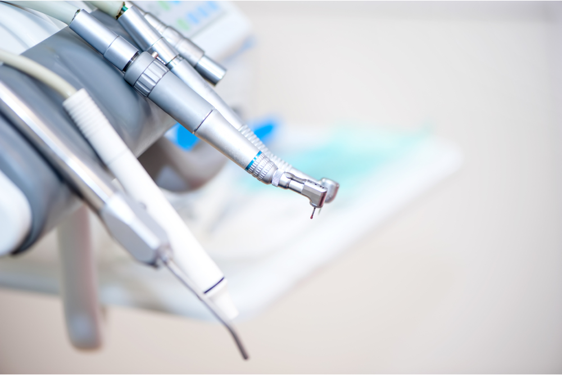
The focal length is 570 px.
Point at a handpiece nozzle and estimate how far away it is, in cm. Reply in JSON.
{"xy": [302, 188], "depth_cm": 31.6}
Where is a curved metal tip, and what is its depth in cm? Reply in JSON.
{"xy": [207, 303], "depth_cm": 28.7}
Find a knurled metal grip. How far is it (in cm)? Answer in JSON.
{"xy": [264, 148], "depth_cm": 33.9}
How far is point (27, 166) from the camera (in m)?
0.26
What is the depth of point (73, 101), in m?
0.28
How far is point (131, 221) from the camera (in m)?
0.26
